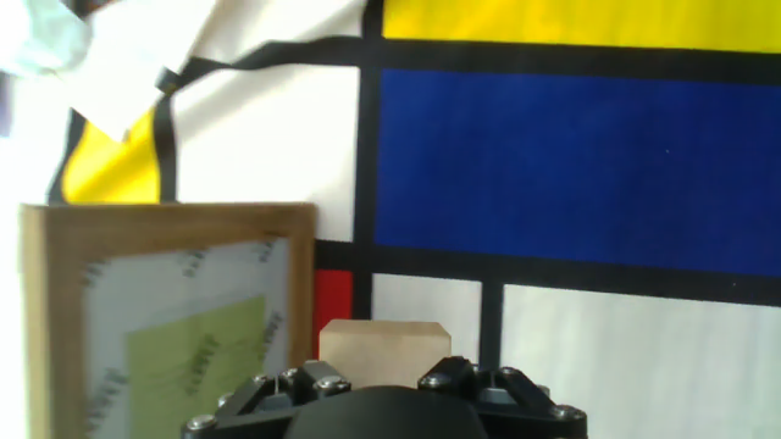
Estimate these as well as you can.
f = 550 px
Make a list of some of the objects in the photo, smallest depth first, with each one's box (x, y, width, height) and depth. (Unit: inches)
- wooden picture frame: [22, 204, 294, 235], 10.9 in
- white paper: [84, 239, 204, 200], 13.9 in
- crumpled plastic bag: [0, 0, 90, 76], 18.5 in
- white paper: [57, 0, 159, 141], 19.3 in

